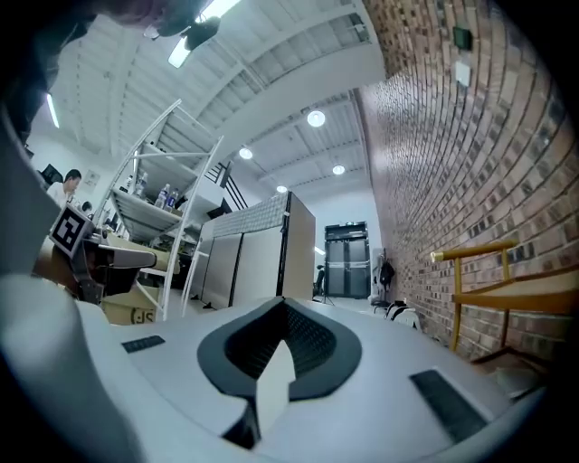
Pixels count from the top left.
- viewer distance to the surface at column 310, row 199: 7.1 meters.
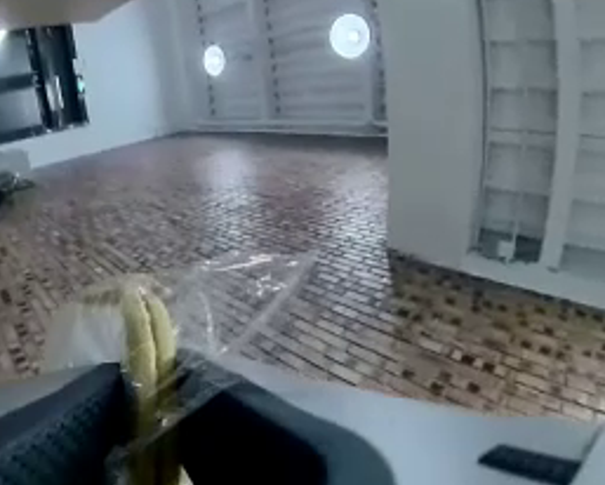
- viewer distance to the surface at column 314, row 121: 5.5 meters.
